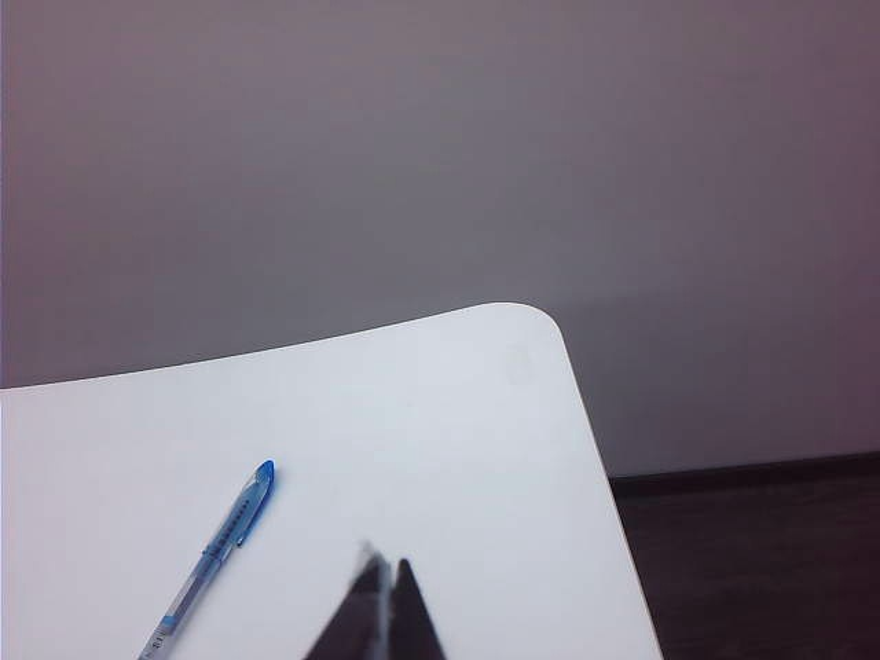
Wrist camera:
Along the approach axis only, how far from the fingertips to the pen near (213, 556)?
0.160 meters.
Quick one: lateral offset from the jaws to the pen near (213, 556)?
Left 0.121 meters.
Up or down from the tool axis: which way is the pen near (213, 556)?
Down.
